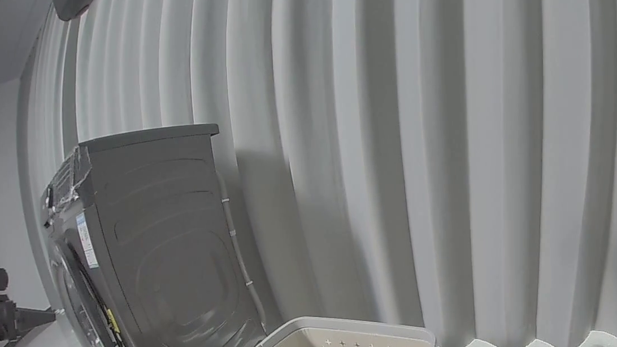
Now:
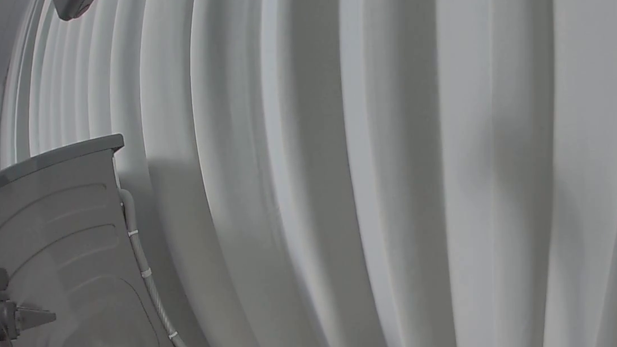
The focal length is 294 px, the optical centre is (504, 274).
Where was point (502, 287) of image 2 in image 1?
[509, 242]
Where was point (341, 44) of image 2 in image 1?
[399, 75]
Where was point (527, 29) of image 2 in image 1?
[526, 73]
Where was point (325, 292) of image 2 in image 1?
[383, 247]
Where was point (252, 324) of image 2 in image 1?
[317, 276]
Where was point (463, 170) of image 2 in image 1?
[484, 164]
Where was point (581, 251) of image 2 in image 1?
[562, 219]
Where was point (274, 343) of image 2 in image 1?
[332, 293]
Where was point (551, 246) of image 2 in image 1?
[542, 217]
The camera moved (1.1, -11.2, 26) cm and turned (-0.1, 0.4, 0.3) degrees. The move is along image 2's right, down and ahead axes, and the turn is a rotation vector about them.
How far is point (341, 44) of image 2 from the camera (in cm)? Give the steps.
Match in image 1: (399, 75)
Lens distortion: too large to triangulate
Estimated depth ≈ 41.8 cm
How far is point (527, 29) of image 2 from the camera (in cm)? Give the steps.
Match in image 1: (526, 73)
Lens distortion: too large to triangulate
Estimated depth ≈ 38.5 cm
